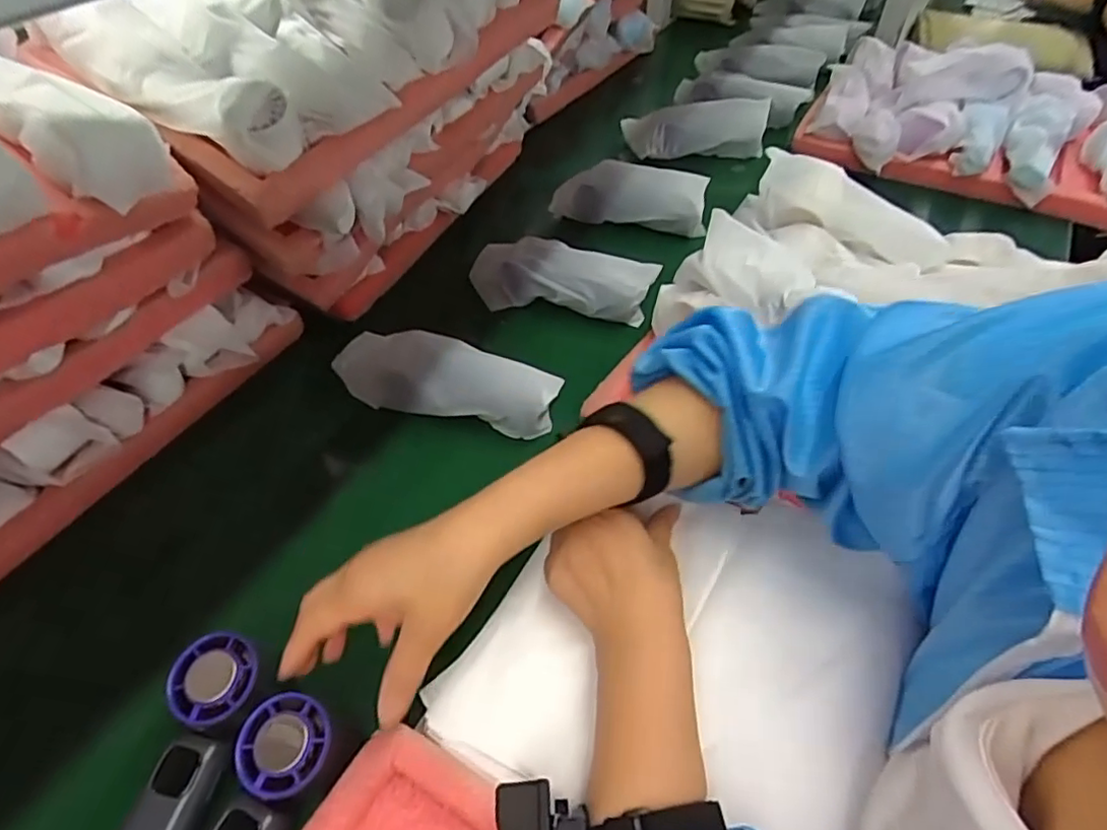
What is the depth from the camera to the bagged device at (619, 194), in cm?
75.6
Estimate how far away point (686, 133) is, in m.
0.859
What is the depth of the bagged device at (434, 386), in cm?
56.1
